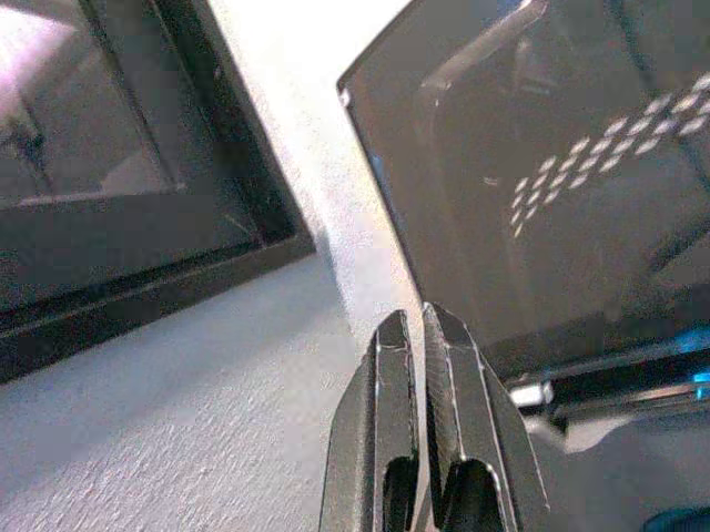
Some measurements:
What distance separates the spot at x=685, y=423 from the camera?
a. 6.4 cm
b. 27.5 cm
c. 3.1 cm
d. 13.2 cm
b
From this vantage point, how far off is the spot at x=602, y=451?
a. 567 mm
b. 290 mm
b
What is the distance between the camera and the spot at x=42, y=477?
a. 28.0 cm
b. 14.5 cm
a
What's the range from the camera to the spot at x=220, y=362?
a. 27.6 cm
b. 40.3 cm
b
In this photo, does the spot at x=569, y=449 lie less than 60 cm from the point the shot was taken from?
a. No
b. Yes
b
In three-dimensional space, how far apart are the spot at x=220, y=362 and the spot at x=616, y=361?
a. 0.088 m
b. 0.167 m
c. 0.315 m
c
